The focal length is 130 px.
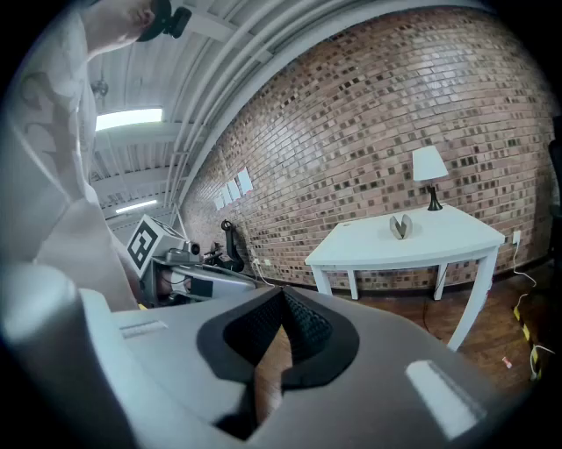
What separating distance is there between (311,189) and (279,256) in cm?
89.7

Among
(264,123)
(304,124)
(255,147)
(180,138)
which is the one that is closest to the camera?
(304,124)

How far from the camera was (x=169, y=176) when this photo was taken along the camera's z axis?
2.44 meters

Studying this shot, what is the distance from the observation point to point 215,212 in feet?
7.80

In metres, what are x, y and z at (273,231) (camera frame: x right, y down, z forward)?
(-0.101, 0.088, 1.544)

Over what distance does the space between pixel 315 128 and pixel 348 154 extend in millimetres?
349

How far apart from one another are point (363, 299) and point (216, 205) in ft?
8.35

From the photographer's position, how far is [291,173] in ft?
3.91

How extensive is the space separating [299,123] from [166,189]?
12.871ft

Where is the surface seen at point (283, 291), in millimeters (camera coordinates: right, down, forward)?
(1, 58, 105)

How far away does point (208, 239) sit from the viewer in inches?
121.28

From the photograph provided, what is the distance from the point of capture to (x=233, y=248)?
6.319ft

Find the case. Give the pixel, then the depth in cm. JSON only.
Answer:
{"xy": [399, 227], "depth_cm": 49.3}

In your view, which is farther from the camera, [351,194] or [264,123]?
[264,123]

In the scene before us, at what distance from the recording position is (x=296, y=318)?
0.284 ft

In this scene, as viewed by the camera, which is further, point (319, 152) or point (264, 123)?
point (264, 123)

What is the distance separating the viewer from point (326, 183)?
1.02 metres

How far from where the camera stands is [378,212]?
832mm
